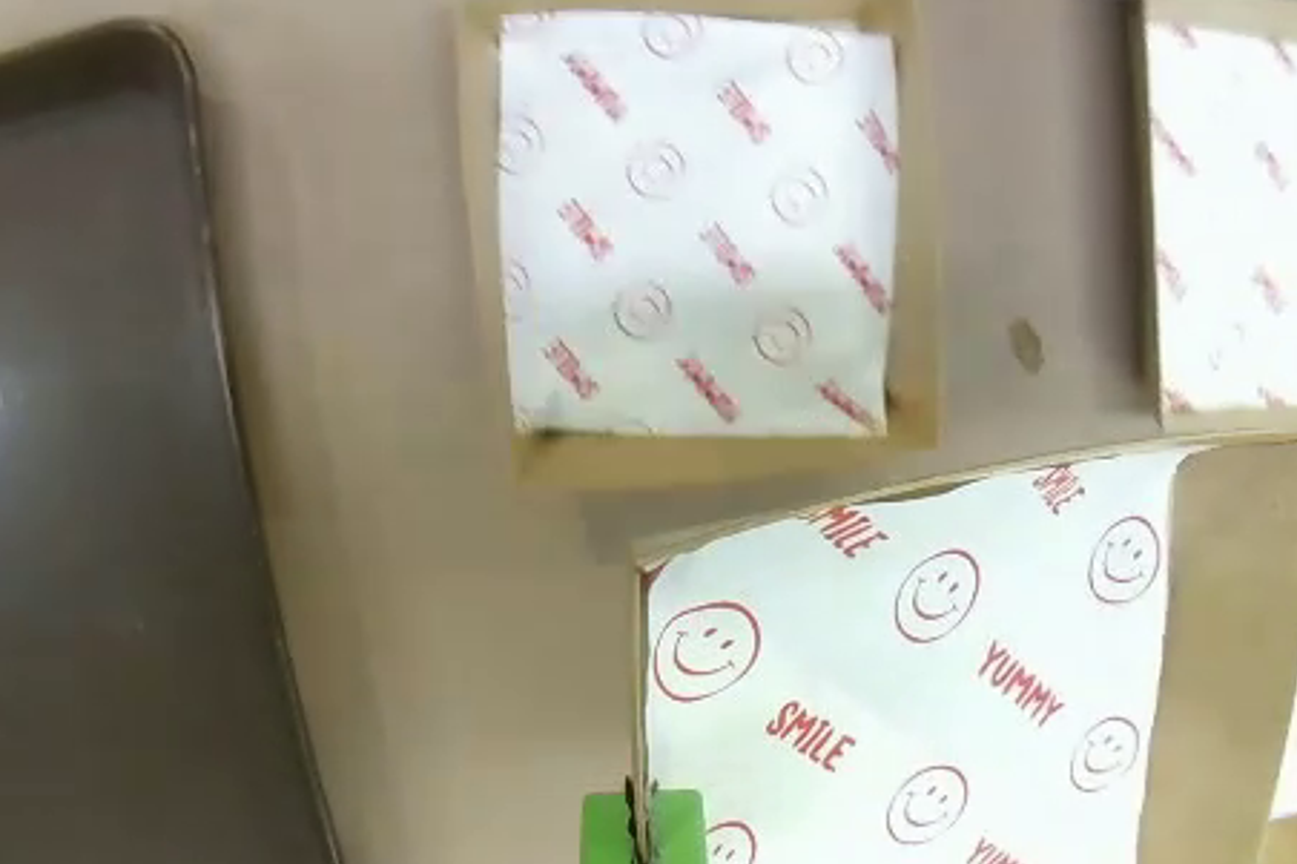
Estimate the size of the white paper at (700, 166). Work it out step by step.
Real span: about 13.1 cm
Endpoints: (700, 18), (700, 434)
Span in pixels = 434 - 18 = 416 px
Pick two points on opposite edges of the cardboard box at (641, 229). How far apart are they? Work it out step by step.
Real span: about 14.6 cm
Endpoints: (471, 243), (937, 205)
Span in pixels = sqrt((937 - 471)^2 + (243 - 205)^2) = 468 px
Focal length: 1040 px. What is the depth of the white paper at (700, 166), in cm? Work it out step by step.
Depth = focal length * real span / span in pixels = 1040 * 13.1 / 416 = 32.8 cm
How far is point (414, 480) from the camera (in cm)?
33.4
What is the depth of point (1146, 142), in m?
0.290
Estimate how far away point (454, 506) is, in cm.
33.7
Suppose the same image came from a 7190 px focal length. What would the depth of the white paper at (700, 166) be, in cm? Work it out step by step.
Depth = focal length * real span / span in pixels = 7190 * 13.1 / 416 = 226.4 cm
